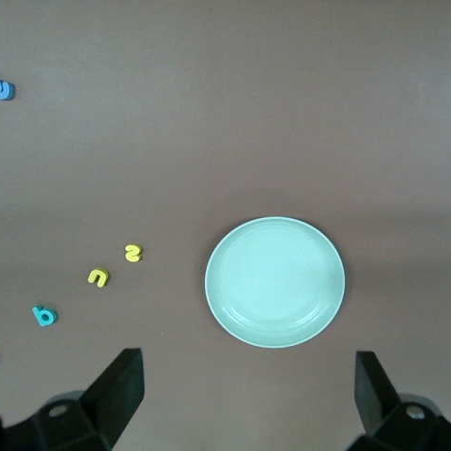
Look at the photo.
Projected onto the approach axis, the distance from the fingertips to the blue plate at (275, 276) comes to 14 inches.
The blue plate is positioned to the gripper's right.
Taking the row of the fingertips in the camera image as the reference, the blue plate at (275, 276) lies above it.
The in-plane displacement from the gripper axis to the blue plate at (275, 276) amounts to 1 inch to the right and 2 inches down.
